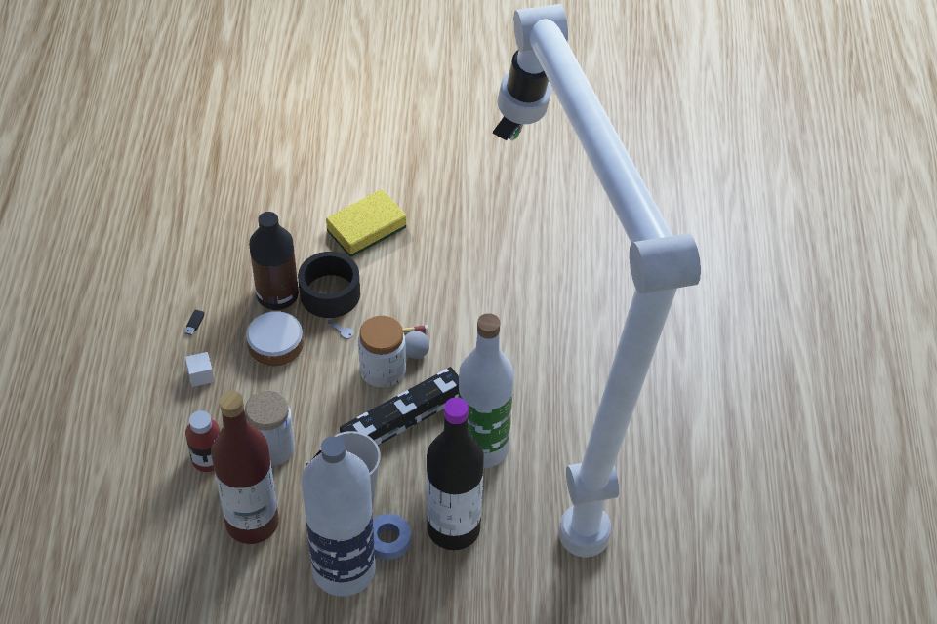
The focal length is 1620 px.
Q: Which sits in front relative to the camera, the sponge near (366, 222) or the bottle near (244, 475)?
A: The bottle.
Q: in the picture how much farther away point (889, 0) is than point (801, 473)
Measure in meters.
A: 0.63 metres.
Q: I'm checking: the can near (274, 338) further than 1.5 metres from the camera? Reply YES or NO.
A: YES.
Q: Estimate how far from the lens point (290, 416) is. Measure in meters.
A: 2.30 metres.
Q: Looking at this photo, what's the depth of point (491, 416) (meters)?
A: 2.25 metres.
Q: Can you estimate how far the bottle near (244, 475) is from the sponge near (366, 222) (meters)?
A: 0.60 metres.
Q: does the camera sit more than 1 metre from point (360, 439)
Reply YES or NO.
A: YES.
